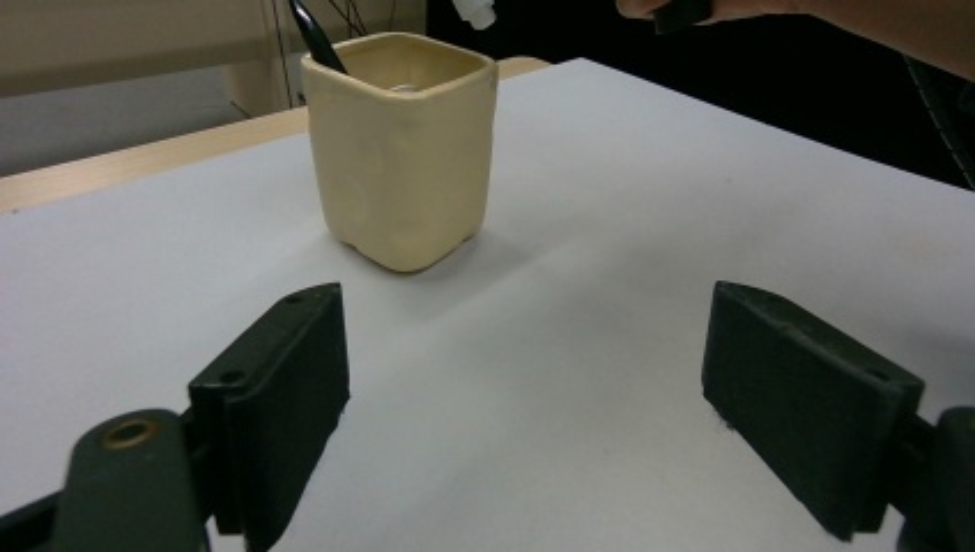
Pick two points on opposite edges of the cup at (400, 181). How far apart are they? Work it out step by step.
True size ~ 14.0 cm
Endpoints: (400, 33), (400, 270)
Size in the image = 270 - 33 = 237 px
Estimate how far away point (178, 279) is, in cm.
28.9
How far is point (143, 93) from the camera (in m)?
2.036
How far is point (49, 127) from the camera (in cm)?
180.1
